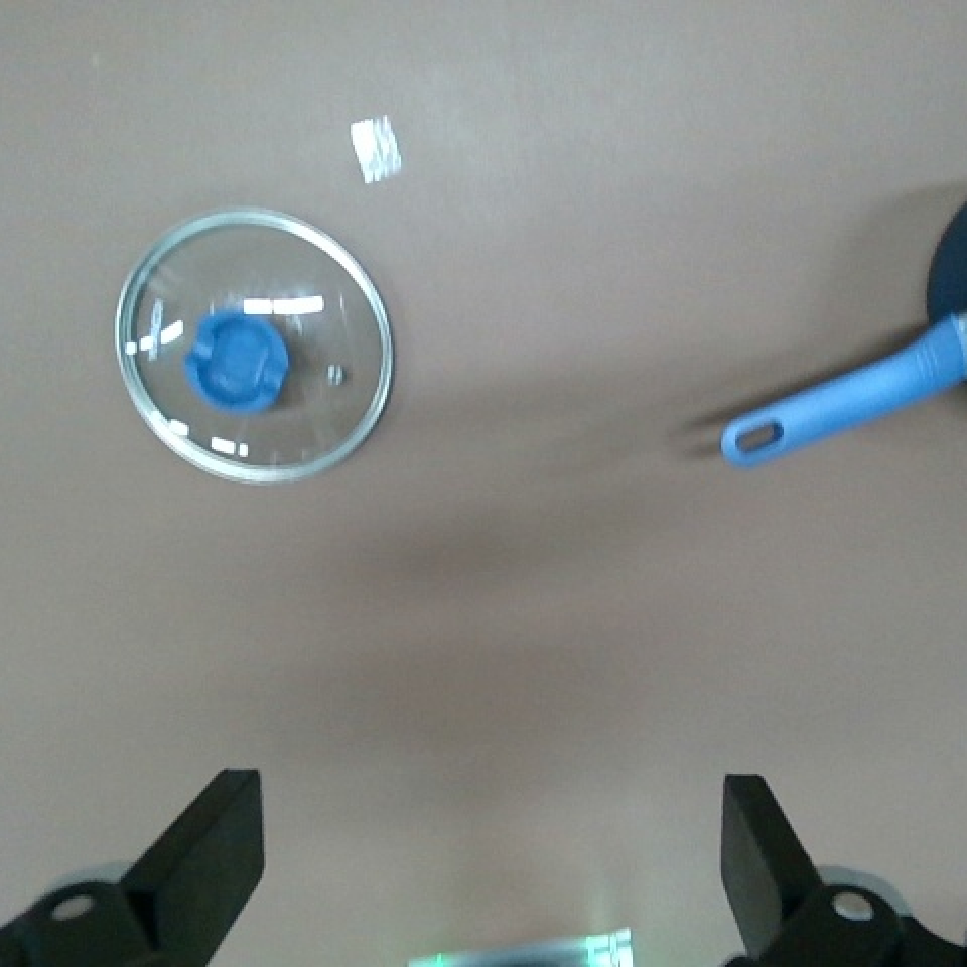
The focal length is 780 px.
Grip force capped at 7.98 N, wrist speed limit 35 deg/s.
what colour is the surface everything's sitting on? It's a greyish brown.
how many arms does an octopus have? An octopus has eight arms.
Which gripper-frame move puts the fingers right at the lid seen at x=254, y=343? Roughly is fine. 16 cm left; 12 cm up; 31 cm forward
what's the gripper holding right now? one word Nothing
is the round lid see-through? Yes, you can see the surface through it.
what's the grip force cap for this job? The grip force is capped at 7.98 N.
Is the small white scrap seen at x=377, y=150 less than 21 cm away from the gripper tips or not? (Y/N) N
